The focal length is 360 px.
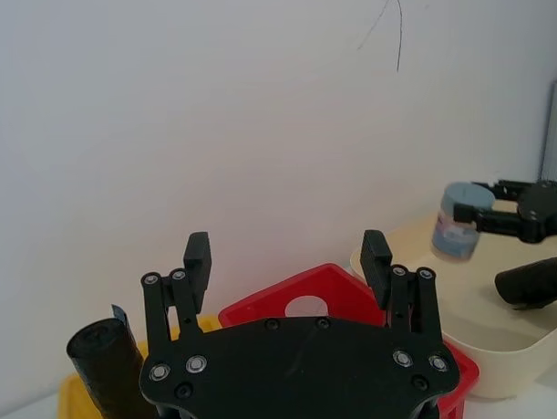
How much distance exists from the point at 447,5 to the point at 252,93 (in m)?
0.369

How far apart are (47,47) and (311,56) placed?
317mm

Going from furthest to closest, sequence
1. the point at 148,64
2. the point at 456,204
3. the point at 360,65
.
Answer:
the point at 360,65, the point at 148,64, the point at 456,204

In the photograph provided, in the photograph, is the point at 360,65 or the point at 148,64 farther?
the point at 360,65

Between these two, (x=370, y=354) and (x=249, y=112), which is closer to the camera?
(x=370, y=354)

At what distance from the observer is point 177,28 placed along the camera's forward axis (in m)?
0.420

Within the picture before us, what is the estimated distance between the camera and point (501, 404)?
395 mm

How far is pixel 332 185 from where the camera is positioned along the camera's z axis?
576 mm

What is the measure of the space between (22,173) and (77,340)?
0.196 m

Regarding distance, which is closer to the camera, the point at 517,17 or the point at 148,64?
the point at 148,64

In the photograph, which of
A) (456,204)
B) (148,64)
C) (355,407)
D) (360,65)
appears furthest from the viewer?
(360,65)

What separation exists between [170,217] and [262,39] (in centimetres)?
26.0

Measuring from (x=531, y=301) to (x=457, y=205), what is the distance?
0.272 meters

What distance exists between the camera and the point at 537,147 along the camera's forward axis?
0.792 m

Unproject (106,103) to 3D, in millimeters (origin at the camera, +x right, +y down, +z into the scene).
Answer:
(-197, -121, 410)

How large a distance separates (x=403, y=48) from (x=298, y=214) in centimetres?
31.0

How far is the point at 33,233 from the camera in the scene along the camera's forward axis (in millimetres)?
408

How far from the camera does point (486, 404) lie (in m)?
0.395

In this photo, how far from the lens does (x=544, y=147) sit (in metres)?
0.802

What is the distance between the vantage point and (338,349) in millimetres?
117

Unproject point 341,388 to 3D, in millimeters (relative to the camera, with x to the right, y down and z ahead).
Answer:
(19, 53, 105)

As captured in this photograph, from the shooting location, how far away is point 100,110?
0.410 meters

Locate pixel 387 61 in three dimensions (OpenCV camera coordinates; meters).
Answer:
(0.171, -0.231, 0.557)
